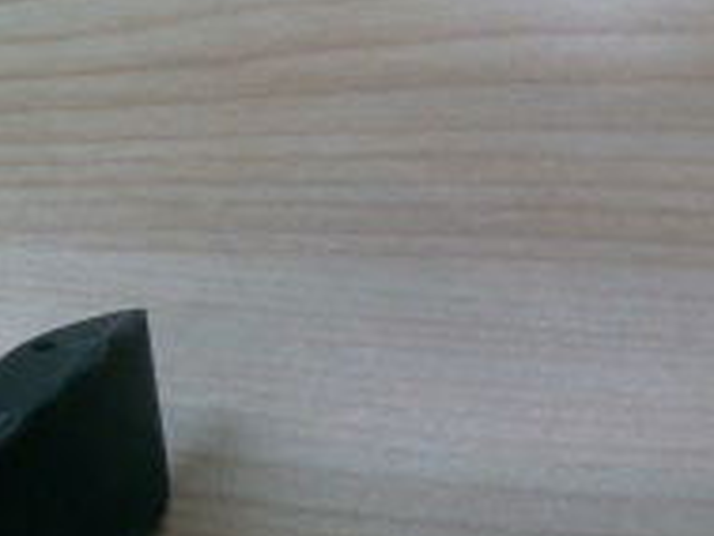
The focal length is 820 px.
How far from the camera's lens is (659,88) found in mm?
116

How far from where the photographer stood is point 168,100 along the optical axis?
129mm

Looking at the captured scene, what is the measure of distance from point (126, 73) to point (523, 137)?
61mm

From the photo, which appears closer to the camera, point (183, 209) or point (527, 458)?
point (527, 458)

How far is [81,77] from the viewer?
13.3 centimetres

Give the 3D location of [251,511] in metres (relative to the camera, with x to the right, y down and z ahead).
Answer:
(-0.012, 0.028, 0.098)

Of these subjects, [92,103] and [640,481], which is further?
[92,103]

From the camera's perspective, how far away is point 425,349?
0.339ft

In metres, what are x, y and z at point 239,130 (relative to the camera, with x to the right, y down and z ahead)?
(-0.016, -0.020, 0.124)

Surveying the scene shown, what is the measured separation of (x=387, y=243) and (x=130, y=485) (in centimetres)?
4.6

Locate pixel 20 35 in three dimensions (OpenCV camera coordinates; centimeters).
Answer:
(-5.2, -3.6, 13.9)

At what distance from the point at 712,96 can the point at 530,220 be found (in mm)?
34

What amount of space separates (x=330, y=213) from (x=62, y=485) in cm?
5.4

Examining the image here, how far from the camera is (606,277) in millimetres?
104

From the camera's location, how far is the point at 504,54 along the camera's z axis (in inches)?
4.86

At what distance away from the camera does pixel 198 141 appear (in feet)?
0.41

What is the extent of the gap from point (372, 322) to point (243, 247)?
0.070 ft

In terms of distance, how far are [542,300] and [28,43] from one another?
0.09 meters

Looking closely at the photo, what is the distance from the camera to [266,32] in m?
0.13

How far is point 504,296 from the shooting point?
105 millimetres
